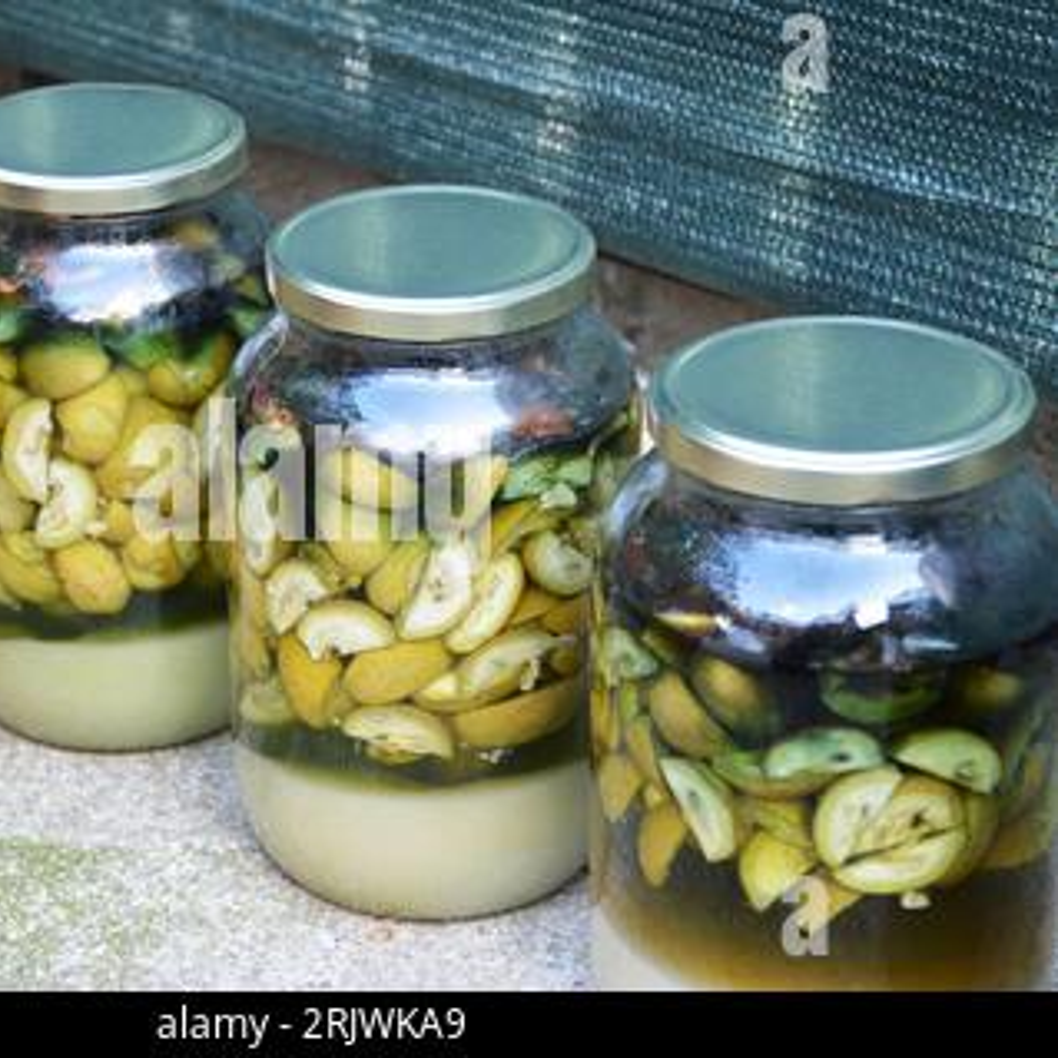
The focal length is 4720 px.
**Need the farther of pixel 980,615 and pixel 960,273 from the camera.**
Pixel 960,273 is the more distant one.

**How far do you reckon the silver metal lid located at 840,409 is from the glass jar located at 426,545?**
Best guess: 0.5 ft.

**What is the depth value of the glass jar located at 426,545?**
It's roughly 4.8 ft from the lens.

**Along the viewing direction, how far away is the silver metal lid located at 840,409?**
Roughly 4.6 ft.

**Need depth of pixel 482,104 from the camera.**
Depth: 5.8 ft.

